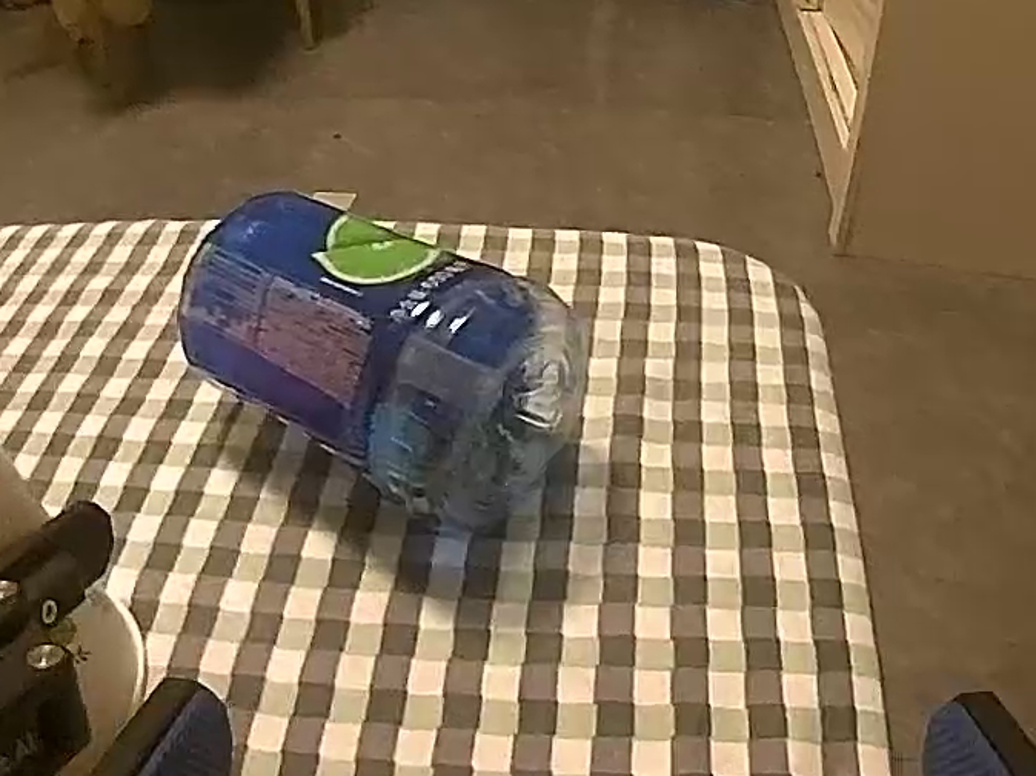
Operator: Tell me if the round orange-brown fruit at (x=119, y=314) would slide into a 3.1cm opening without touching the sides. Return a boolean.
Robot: There isn't a round orange-brown fruit in this view.
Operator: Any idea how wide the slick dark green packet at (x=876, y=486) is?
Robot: The camera can't see the slick dark green packet from here.
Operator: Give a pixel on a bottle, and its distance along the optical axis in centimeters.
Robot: (x=381, y=360), 23cm
